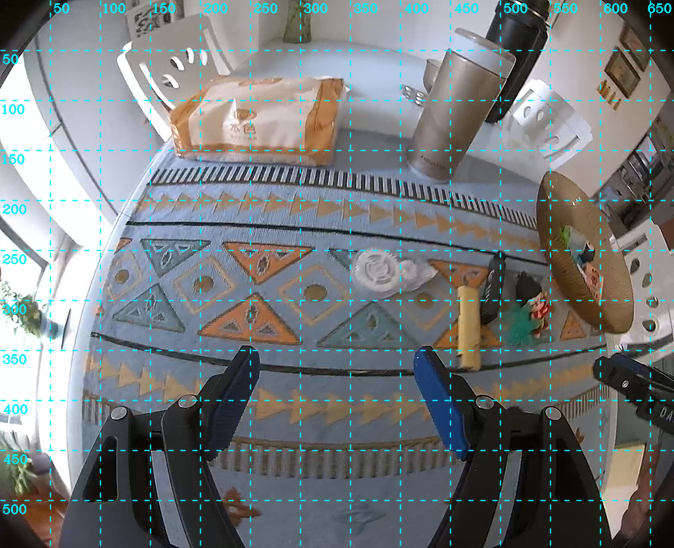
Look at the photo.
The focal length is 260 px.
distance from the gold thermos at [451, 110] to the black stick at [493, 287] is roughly 18.6 cm
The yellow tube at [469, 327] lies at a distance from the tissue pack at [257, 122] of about 28.5 cm.
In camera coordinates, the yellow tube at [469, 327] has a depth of 20.8 cm.
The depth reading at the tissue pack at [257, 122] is 22.1 cm.
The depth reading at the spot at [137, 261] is 20.5 cm.
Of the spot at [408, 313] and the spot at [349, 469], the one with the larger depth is the spot at [408, 313].
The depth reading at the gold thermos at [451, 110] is 20.5 cm.
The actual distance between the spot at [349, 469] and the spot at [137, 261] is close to 26.9 cm.
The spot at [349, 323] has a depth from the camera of 20.9 cm.
